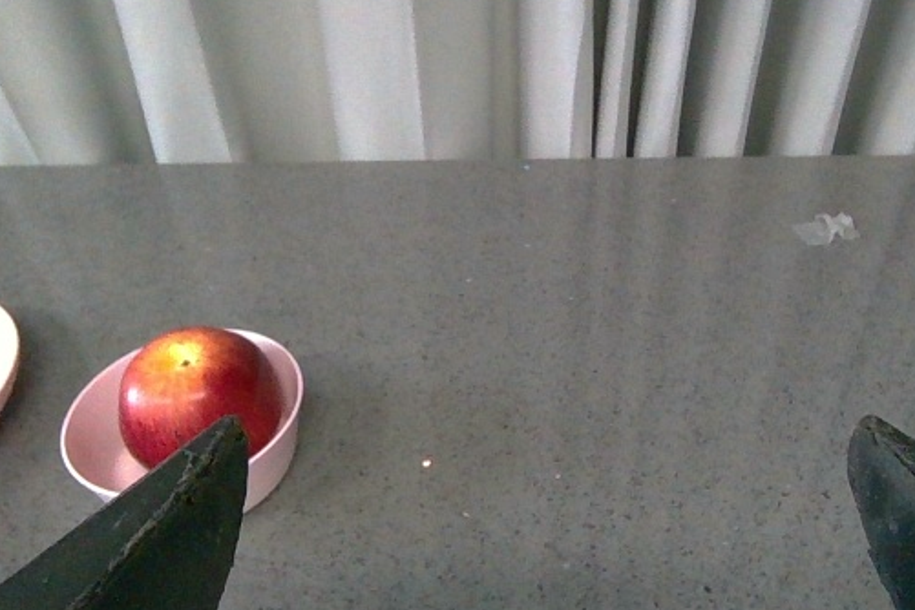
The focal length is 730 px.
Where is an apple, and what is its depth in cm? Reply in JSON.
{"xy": [192, 375], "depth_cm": 34.1}
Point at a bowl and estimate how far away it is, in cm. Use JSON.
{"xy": [95, 455], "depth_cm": 36.9}
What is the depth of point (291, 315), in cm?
51.3
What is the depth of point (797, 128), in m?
0.71
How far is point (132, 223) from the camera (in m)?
0.62
